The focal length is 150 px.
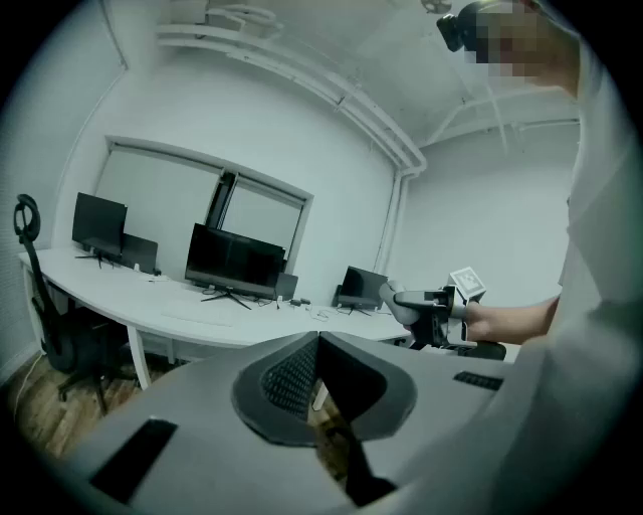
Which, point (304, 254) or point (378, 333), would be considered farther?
point (304, 254)

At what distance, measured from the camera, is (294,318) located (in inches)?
40.89

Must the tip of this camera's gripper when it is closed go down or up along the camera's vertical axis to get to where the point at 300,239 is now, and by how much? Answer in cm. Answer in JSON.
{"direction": "up", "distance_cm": 21.7}

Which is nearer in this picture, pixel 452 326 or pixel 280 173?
pixel 452 326

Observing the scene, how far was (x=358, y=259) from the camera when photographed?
1.75 m

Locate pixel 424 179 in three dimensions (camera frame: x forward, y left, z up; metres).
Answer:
(1.792, -1.506, 1.122)

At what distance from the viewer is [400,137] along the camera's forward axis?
1374 mm

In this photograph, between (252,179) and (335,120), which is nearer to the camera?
(252,179)

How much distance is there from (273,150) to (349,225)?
1059mm

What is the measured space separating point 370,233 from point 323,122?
1.41 metres

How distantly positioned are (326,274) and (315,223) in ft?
1.69

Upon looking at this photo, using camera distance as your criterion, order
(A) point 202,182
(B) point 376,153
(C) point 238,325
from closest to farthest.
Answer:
1. (C) point 238,325
2. (A) point 202,182
3. (B) point 376,153

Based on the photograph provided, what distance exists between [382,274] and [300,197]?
1392mm

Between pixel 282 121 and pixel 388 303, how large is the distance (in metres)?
1.72

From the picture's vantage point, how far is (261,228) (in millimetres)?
1384

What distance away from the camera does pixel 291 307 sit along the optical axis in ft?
4.03

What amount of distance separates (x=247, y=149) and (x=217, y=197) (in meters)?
0.51

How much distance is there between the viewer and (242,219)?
50.79 inches

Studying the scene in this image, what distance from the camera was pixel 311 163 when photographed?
134.7cm

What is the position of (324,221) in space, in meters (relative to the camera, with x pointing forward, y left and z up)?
(1.469, -0.043, 0.352)

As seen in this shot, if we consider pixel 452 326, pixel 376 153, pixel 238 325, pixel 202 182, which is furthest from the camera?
pixel 376 153

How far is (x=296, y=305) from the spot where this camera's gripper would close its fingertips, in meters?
1.17

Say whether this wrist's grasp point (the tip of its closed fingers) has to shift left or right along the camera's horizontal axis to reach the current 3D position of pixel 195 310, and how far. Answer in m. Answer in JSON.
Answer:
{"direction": "left", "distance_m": 0.687}

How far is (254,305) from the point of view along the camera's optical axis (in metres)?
1.03

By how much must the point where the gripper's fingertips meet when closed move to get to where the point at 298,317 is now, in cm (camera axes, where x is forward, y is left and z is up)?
(96.4, 16.0, -38.8)

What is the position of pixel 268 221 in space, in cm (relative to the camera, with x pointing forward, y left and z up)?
(141.0, 49.1, 34.6)

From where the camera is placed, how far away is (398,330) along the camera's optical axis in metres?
1.29
